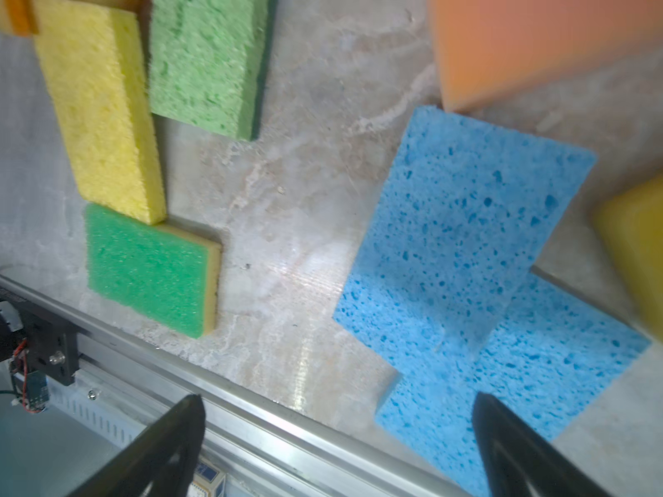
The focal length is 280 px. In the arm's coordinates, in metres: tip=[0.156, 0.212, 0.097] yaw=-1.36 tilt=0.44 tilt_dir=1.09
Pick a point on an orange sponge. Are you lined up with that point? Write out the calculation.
Orange sponge: at (505, 44)
Spot straight below the gripper: (376, 324)
Gap right in the picture ≈ 0.049 m
Gap up in the picture ≈ 0.118 m
Picture right, in the arm's axes = (cos(yaw), sin(yaw)) = (cos(-1.36), sin(-1.36)) = (0.209, -0.978)
Picture up, in the arm's axes = (-sin(yaw), cos(yaw)) = (0.978, 0.209)
Move = gap right × picture right + gap up × picture up = 0.049 × (0.209, -0.978) + 0.118 × (0.978, 0.209) = (0.126, -0.023) m
New position = tip + move = (0.156, 0.212) + (0.126, -0.023) = (0.282, 0.189) m
Distance to move = √(0.126² + (-0.023)²) = 0.128 m
Lined up (within 0.02 m)? 0.128 ≥ 0.02, so no
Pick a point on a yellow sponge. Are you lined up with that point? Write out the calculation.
Yellow sponge: at (88, 47)
Spot straight below the gripper: (376, 324)
Gap right in the picture ≈ -0.165 m
Gap up in the picture ≈ 0.144 m
Picture right, in the arm's axes = (cos(yaw), sin(yaw)) = (cos(-1.36), sin(-1.36)) = (0.209, -0.978)
Picture up, in the arm's axes = (-sin(yaw), cos(yaw)) = (0.978, 0.209)
Move = gap right × picture right + gap up × picture up = -0.165 × (0.209, -0.978) + 0.144 × (0.978, 0.209) = (0.106, 0.191) m
New position = tip + move = (0.156, 0.212) + (0.106, 0.191) = (0.262, 0.403) m
Distance to move = √(0.106² + 0.191²) = 0.218 m
Lined up (within 0.02 m)? 0.218 ≥ 0.02, so no
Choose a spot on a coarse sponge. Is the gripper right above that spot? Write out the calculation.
Coarse sponge: at (152, 266)
Spot straight below the gripper: (376, 324)
Gap right in the picture ≈ -0.167 m
Gap up in the picture ≈ 0.017 m
Picture right, in the arm's axes = (cos(yaw), sin(yaw)) = (cos(-1.36), sin(-1.36)) = (0.209, -0.978)
Picture up, in the arm's axes = (-sin(yaw), cos(yaw)) = (0.978, 0.209)
Move = gap right × picture right + gap up × picture up = -0.167 × (0.209, -0.978) + 0.017 × (0.978, 0.209) = (-0.018, 0.167) m
New position = tip + move = (0.156, 0.212) + (-0.018, 0.167) = (0.138, 0.379) m
Distance to move = √((-0.018)² + 0.167²) = 0.168 m
Lined up (within 0.02 m)? 0.168 ≥ 0.02, so no
